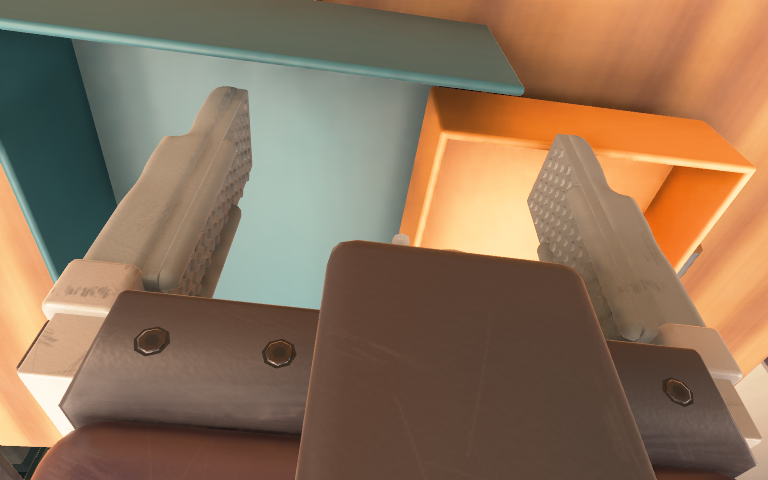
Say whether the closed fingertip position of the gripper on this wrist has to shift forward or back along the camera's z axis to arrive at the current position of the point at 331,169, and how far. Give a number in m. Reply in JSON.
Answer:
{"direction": "forward", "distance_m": 0.053}

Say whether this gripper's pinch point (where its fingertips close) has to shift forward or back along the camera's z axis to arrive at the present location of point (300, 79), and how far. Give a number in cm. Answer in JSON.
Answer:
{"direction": "forward", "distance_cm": 2.6}

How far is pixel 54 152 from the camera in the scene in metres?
0.166

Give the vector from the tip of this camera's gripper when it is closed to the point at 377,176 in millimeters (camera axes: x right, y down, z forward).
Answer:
(-8, 1, 56)

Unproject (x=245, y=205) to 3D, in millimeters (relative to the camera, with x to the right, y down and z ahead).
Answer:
(-64, -16, 220)

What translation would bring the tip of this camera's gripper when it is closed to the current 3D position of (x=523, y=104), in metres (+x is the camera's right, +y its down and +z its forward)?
(0.046, -0.020, 0.018)

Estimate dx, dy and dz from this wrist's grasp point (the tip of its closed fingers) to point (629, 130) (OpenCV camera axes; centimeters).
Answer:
(8.2, -0.9, 1.4)

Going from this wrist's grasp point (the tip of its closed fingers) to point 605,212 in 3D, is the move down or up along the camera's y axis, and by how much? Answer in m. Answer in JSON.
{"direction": "down", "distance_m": 0.022}

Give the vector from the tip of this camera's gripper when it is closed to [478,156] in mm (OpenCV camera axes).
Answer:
(33, -4, 36)

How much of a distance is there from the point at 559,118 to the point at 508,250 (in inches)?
2.92

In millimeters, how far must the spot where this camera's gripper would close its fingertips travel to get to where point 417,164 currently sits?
33

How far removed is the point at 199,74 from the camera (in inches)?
7.06

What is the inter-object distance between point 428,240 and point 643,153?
0.094 metres

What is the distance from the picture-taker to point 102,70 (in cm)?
17.7

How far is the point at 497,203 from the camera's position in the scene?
20.7 cm

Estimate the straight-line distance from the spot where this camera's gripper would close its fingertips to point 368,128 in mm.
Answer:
45

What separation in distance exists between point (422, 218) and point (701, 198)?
10.8 cm

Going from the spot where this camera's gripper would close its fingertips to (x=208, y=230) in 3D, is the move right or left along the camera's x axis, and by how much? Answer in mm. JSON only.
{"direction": "left", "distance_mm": 48}

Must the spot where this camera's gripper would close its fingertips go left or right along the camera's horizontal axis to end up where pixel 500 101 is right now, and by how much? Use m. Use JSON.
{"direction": "right", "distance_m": 0.037}

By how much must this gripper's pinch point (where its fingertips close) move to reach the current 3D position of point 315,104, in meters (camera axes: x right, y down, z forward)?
(-0.032, -0.024, 0.033)
